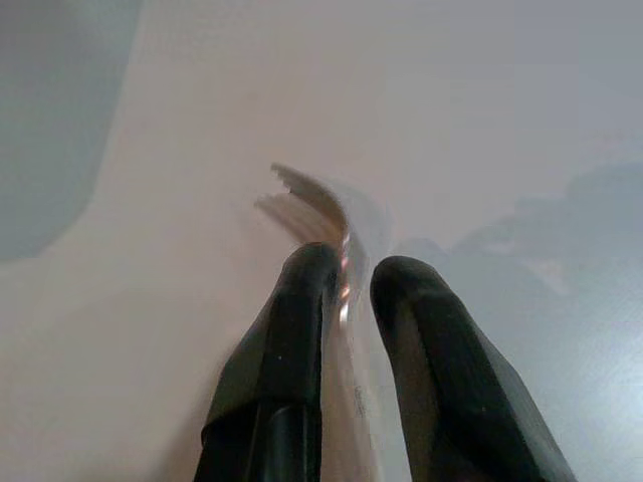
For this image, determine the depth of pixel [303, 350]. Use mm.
65 millimeters
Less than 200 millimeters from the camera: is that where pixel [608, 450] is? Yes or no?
Yes
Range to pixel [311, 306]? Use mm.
75 millimeters
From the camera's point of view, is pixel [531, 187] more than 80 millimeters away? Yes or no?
Yes
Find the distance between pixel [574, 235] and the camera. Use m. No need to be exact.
0.16 meters
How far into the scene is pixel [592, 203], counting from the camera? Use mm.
163 millimeters
